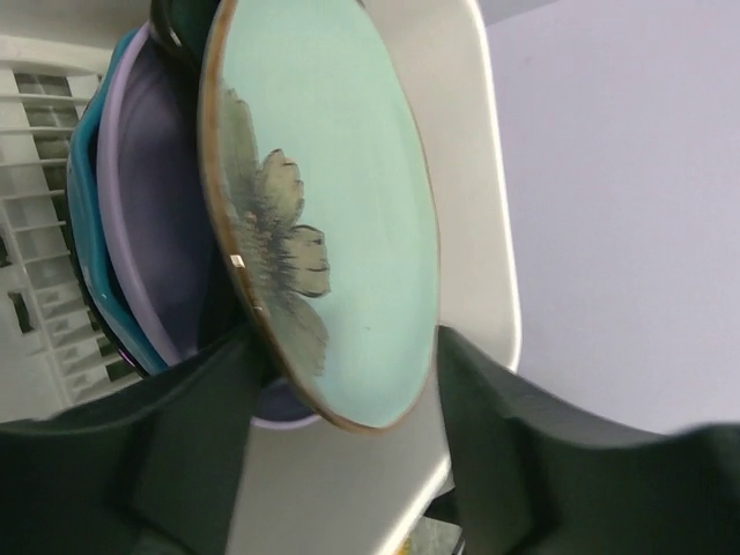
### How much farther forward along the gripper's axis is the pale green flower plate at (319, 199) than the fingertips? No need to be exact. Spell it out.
seven centimetres

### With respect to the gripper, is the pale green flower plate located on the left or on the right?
left

